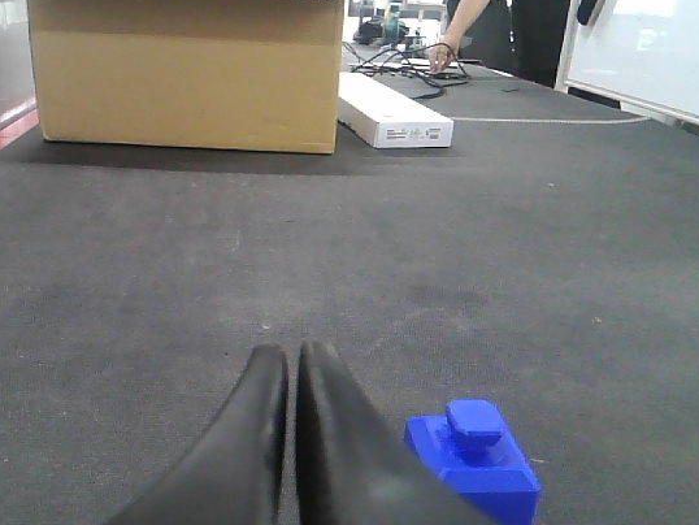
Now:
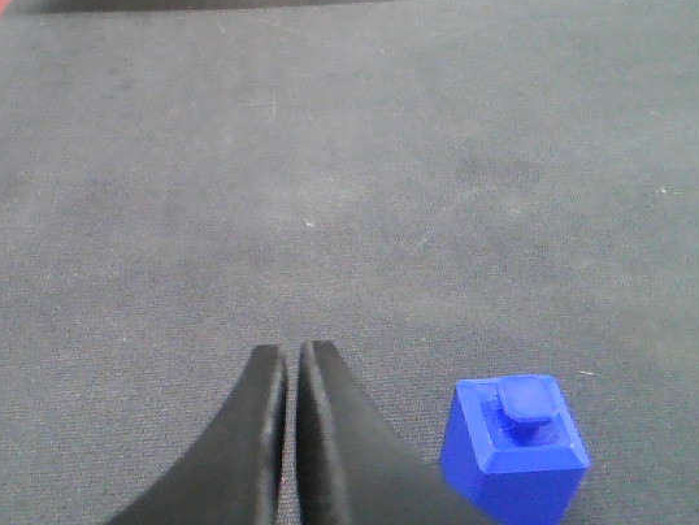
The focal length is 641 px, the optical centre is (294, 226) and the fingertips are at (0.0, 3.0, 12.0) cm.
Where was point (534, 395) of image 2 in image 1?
[481, 414]
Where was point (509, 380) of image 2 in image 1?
[457, 403]
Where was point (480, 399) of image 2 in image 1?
[430, 429]
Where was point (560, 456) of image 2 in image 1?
[511, 478]
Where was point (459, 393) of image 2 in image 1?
[410, 428]
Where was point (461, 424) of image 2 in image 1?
[414, 454]
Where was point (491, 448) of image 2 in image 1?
[443, 468]
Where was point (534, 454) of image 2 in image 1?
[486, 474]
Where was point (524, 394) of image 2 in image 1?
[471, 413]
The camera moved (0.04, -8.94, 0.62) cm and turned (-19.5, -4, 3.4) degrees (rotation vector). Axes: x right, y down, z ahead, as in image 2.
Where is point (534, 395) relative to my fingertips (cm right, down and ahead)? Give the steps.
Match in image 1: (481, 414)
Lens distortion: small
Without the rotation = (481, 414) rotated by (19.5, 4, -3.4) degrees = (527, 180)
Parallax in y = 180 - 395 = -215 px
Pixels from centre = 180 - 226 = -46 px
Depth = (focal length · move down - pixels from centre · move ahead) / parallax = (641 · (-8.94) - (-46) · 0.62) / (-215) = (-5730.54 - (-28.52)) / (-215) = -5702.02 / (-215) = 26.5 cm
Right of the camera = (x - centre x) · depth / focal length = (534 - 294) · 26.5 / 641 = 9.9 cm
Down from the camera = (y - centre y) · depth / focal length = (395 - 226) · 26.5 / 641 = 7.0 cm
From the fingertips = (right, down, depth) - fingertips = (9.9, 7.0, 26.5) - (0.0, 3.0, 12.0) = (9.9, 4.0, 14.5) cm
Between the fingers? no
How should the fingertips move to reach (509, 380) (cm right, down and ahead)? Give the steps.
Match in image 1: (457, 403)
Lens distortion: small
Without the rotation = (457, 403) rotated by (19.5, 4, -3.4) degrees = (504, 171)
Parallax in y = 171 - 380 = -209 px
Pixels from centre = 171 - 226 = -55 px
Depth = (focal length · move down - pixels from centre · move ahead) / parallax = (641 · (-8.94) - (-55) · 0.62) / (-209) = (-5730.54 - (-34.1)) / (-209) = -5696.44 / (-209) = 27.3 cm
Right of the camera = (x - centre x) · depth / focal length = (509 - 294) · 27.3 / 641 = 9.2 cm
Down from the camera = (y - centre y) · depth / focal length = (380 - 226) · 27.3 / 641 = 6.6 cm
From the fingertips = (right, down, depth) - fingertips = (9.2, 6.6, 27.3) - (0.0, 3.0, 12.0) = (9.2, 3.6, 15.3) cm
Between the fingers? no
